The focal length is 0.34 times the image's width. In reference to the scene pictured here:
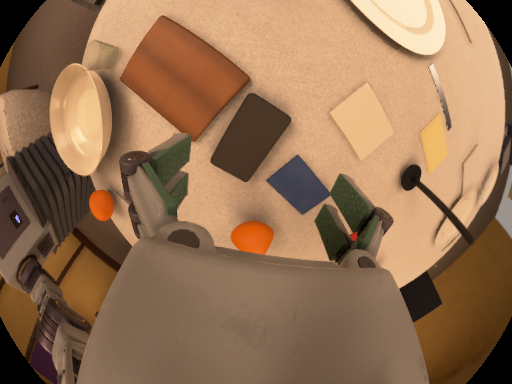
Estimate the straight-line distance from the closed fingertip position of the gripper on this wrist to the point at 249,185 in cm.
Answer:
21.0

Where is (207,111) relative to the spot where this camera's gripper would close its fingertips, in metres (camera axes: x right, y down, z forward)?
(-0.083, -0.124, 0.122)

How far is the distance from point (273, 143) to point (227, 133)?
7.5cm

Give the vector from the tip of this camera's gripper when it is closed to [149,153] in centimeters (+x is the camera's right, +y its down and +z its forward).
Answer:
(-5.8, -1.3, -5.6)

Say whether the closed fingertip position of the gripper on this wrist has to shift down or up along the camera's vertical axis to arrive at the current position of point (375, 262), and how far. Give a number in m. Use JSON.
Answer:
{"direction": "down", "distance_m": 0.031}

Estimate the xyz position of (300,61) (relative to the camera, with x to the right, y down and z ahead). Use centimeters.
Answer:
(7.0, -20.6, 21.0)

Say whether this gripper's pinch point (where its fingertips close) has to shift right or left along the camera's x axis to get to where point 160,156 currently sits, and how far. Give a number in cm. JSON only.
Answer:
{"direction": "left", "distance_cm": 5.0}

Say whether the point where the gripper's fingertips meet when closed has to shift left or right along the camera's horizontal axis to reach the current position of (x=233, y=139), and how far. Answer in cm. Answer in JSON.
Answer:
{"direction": "left", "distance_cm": 4.0}

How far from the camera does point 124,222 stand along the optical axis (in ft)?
1.350

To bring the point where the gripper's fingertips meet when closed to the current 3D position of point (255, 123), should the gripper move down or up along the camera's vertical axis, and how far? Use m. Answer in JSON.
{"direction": "up", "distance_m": 0.097}

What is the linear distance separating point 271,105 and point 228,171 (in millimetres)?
132

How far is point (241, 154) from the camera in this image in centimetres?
27.5

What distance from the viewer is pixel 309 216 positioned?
0.376 metres

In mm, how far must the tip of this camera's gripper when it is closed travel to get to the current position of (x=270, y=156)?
185

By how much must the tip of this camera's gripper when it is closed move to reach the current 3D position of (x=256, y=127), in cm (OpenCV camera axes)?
(-0.3, -9.2, 12.1)

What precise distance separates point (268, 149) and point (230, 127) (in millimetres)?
70

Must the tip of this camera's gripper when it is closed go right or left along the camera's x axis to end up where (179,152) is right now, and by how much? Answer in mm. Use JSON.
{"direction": "left", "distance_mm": 50}

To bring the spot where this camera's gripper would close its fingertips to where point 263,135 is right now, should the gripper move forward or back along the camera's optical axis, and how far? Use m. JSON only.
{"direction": "forward", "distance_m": 0.128}

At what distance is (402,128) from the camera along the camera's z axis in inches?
9.70

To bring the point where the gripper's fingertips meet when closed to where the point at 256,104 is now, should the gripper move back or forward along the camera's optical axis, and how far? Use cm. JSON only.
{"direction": "forward", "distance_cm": 10.2}
